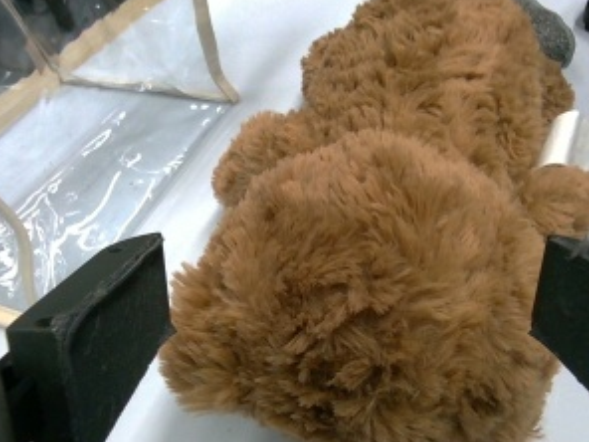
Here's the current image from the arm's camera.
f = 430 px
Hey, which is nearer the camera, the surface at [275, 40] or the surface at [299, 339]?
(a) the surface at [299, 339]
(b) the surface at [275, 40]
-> (a)
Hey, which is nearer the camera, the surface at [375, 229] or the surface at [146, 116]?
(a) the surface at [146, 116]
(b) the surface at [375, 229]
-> (b)
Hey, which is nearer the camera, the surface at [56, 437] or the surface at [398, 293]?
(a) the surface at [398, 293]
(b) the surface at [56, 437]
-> (b)
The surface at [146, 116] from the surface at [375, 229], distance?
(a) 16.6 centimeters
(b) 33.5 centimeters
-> (b)
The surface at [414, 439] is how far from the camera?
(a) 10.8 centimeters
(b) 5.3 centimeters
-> (a)
